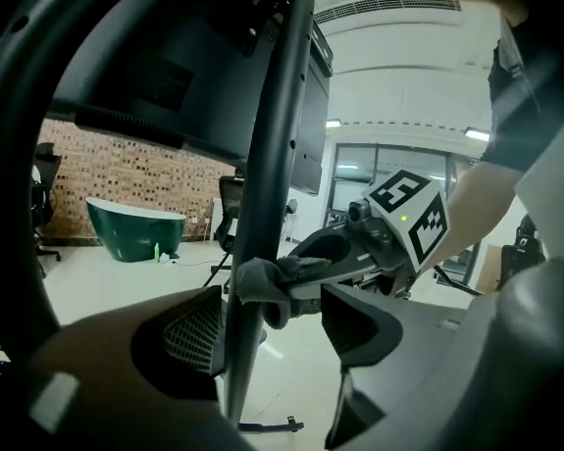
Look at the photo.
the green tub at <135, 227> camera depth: 123cm
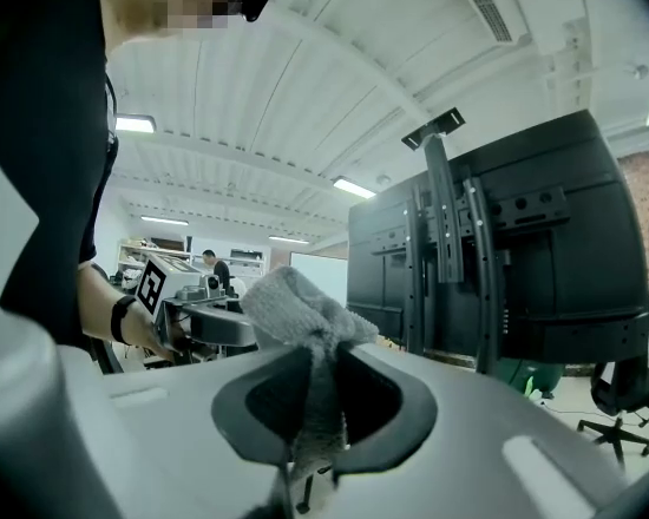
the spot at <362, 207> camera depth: 97cm
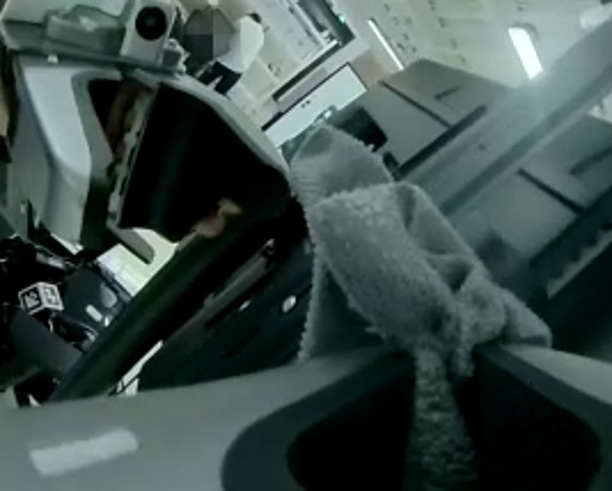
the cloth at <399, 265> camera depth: 10cm
